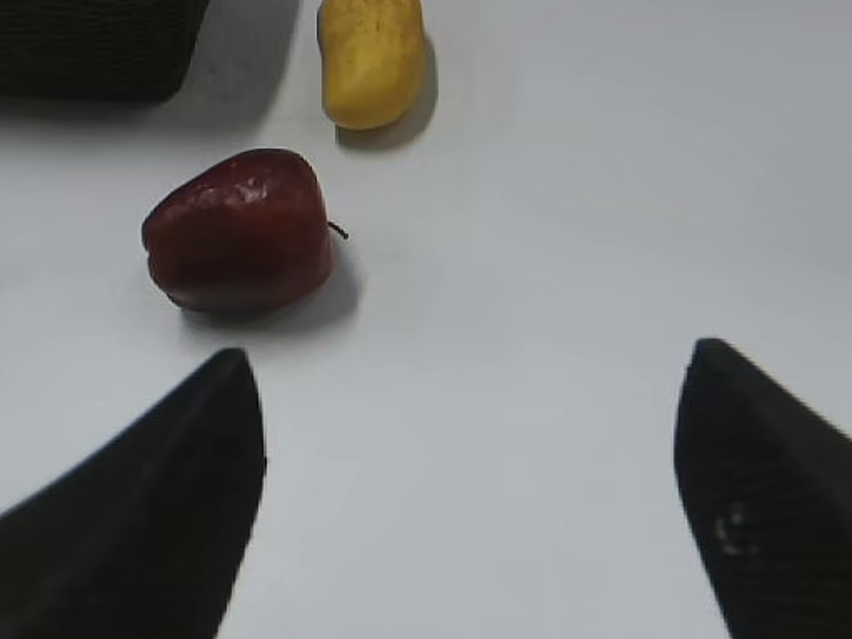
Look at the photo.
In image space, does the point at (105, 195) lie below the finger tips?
No
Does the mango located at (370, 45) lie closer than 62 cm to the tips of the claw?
Yes
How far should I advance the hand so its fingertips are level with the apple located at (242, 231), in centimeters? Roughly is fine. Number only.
22
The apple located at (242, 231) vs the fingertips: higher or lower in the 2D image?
Higher
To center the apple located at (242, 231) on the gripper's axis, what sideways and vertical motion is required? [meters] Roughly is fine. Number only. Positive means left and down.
[0.10, 0.07]
